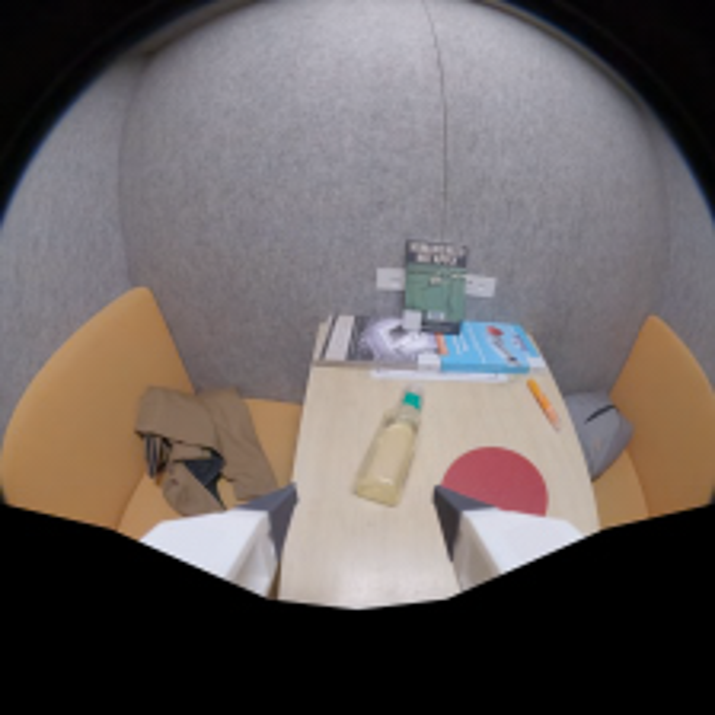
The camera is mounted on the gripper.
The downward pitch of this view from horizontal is 37°.
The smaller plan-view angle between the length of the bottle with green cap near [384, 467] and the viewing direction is 19°.
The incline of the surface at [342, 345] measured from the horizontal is 2°.
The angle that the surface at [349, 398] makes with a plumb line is 90°.
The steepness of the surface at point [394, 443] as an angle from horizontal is 3°.
